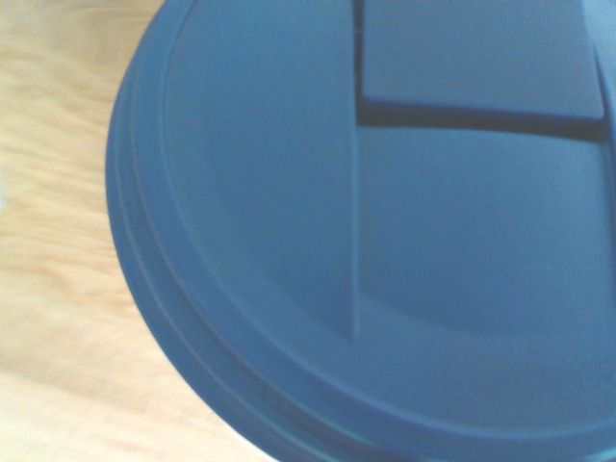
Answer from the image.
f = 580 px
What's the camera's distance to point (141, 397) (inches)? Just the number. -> 14.7
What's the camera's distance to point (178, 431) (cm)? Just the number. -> 37.3
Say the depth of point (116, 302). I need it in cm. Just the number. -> 38.0
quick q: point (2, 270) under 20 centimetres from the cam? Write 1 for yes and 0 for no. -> 0
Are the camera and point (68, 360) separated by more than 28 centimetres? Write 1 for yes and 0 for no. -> 1
